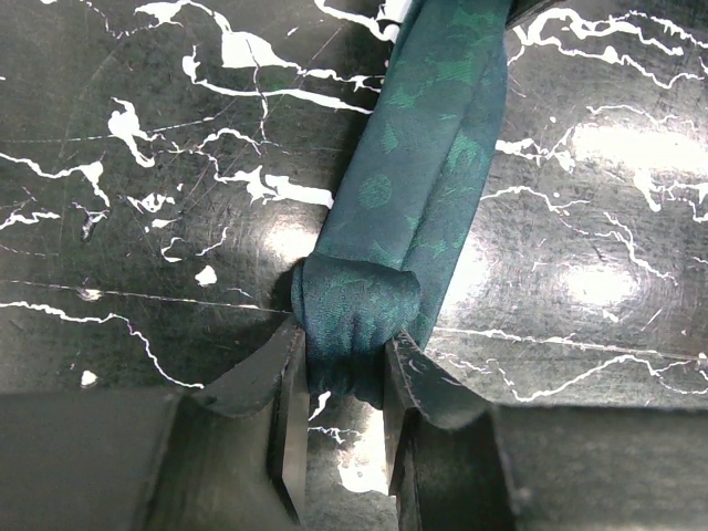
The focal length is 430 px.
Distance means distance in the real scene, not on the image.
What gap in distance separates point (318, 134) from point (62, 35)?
0.284 feet

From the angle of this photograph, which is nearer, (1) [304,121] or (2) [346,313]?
(2) [346,313]

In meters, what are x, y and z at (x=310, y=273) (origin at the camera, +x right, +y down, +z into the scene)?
(-0.013, 0.001, 0.123)

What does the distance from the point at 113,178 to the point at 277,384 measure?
0.328ft

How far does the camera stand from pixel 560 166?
18.0 centimetres

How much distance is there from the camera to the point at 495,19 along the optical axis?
0.487ft

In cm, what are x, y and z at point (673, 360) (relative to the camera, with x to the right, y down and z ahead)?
(14.4, 4.1, 19.3)

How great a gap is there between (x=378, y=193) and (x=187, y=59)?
80 millimetres

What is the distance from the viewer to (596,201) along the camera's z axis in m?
0.185

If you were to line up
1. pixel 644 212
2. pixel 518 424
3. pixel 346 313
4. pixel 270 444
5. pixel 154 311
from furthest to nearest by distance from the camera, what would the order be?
pixel 644 212 → pixel 154 311 → pixel 346 313 → pixel 270 444 → pixel 518 424

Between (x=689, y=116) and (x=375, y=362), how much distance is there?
0.194 metres

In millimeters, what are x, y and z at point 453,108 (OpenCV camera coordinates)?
(33, -55, 147)

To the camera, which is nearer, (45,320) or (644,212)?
(45,320)

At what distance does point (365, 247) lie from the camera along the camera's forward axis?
0.148 meters

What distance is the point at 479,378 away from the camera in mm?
170

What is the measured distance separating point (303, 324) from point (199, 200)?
0.060 m

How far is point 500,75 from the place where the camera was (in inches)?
6.20

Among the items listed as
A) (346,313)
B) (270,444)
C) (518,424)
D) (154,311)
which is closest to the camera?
(518,424)

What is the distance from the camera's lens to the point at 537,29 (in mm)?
179

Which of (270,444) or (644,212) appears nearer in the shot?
(270,444)

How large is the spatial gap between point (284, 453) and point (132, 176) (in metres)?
0.109

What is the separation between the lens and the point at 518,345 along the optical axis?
174 millimetres

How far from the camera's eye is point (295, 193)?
0.504 feet
